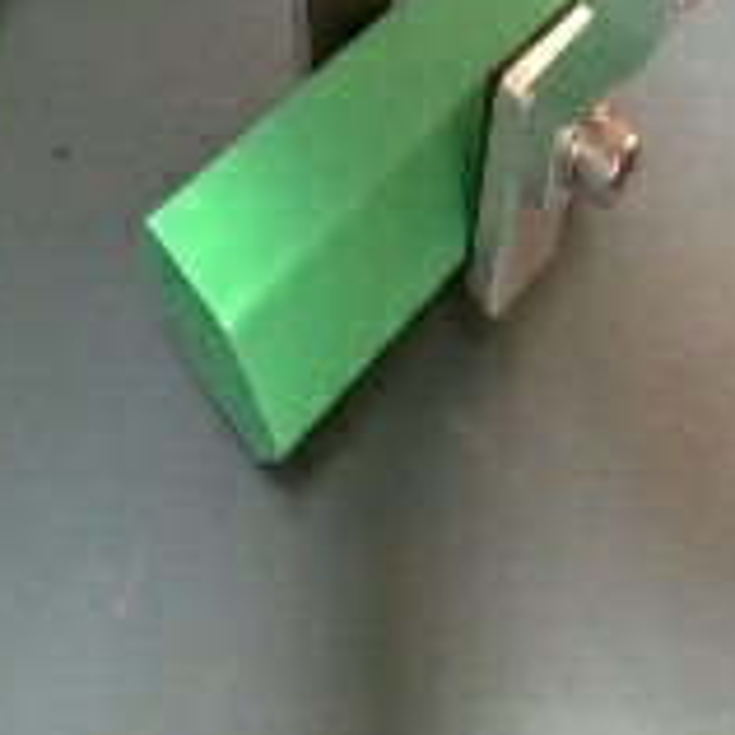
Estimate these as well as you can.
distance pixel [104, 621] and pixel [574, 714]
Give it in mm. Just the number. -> 82
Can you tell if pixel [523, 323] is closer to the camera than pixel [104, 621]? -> no
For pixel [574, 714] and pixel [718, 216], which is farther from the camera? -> pixel [718, 216]
